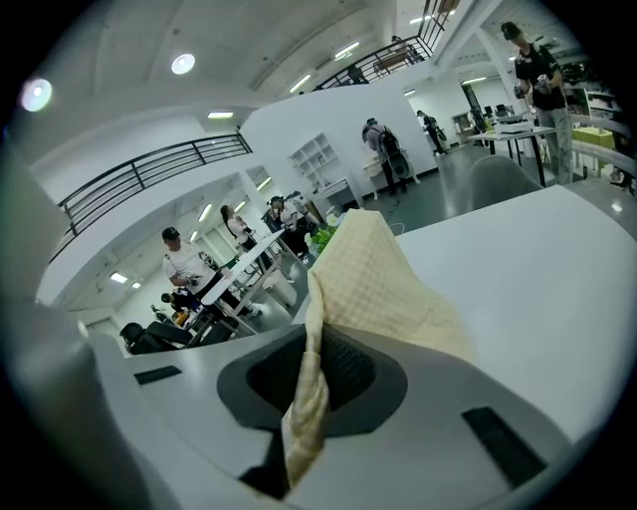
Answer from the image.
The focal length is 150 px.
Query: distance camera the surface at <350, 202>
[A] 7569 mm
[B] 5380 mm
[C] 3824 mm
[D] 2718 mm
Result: C
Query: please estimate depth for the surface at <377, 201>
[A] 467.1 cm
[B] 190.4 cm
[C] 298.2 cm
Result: C
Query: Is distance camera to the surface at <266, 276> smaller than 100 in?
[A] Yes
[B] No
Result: A
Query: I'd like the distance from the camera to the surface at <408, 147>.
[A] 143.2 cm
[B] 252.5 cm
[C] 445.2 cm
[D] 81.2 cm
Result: B
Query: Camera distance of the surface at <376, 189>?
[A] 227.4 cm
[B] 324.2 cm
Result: B
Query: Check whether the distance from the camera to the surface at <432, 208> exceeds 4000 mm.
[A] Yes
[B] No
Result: B
